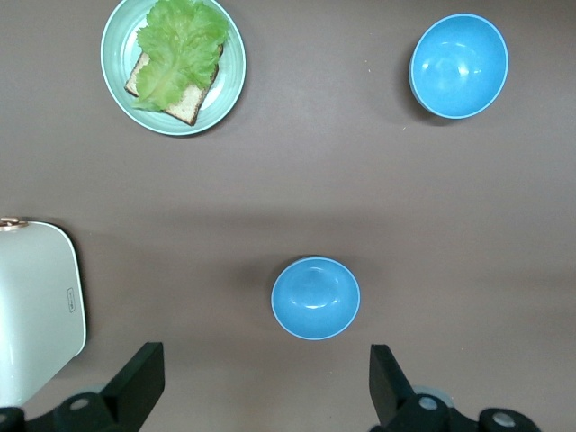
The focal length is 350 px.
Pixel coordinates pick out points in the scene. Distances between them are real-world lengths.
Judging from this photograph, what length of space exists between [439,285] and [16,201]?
0.690m

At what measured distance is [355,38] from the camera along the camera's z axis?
1.650 ft

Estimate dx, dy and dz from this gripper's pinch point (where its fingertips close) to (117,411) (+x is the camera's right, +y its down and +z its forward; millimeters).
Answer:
(-46, 0, -53)

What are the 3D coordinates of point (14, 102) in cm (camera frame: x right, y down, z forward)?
(-40.4, -17.2, 50.6)

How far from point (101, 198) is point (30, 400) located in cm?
38.9

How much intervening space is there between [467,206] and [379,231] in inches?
5.78

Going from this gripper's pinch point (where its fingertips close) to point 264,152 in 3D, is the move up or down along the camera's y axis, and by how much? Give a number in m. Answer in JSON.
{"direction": "up", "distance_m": 0.165}

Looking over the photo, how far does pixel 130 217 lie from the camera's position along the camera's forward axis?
545 mm

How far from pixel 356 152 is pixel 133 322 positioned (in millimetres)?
459

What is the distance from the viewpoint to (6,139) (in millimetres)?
516

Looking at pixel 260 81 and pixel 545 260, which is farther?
pixel 545 260

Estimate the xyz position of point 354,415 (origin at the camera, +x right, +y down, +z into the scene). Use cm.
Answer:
(11.5, 35.4, 62.7)

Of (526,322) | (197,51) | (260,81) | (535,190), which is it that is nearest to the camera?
(197,51)

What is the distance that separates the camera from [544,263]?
0.580 metres

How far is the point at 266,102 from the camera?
517mm

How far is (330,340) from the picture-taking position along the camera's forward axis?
1.955 feet

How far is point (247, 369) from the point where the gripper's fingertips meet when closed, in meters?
0.486

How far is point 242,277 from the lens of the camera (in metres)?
0.570

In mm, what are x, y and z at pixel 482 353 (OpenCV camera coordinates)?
(338, 235, 609)

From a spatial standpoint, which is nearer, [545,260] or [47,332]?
[47,332]

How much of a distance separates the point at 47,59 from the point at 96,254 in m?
0.294

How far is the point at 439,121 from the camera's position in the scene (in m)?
0.529

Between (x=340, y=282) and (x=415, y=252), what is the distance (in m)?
0.133

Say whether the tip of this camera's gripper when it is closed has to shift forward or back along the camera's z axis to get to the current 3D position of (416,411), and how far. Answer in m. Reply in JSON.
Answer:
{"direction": "back", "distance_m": 0.064}

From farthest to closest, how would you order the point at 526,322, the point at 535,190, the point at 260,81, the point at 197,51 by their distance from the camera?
the point at 526,322 → the point at 535,190 → the point at 260,81 → the point at 197,51

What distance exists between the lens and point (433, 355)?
60.7 centimetres

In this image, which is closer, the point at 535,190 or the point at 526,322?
the point at 535,190
